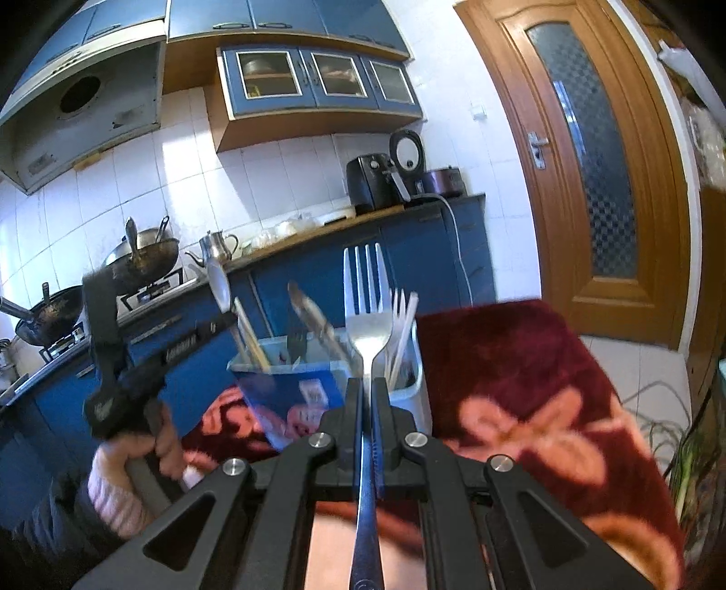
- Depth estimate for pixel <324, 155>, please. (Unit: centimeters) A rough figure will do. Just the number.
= 128
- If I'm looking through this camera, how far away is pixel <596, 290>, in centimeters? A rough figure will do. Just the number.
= 100
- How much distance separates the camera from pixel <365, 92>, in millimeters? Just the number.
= 1026
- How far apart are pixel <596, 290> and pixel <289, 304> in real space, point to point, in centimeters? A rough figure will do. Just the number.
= 136
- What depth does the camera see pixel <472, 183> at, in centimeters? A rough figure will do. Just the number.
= 132
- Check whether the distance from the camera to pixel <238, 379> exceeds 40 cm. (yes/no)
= no
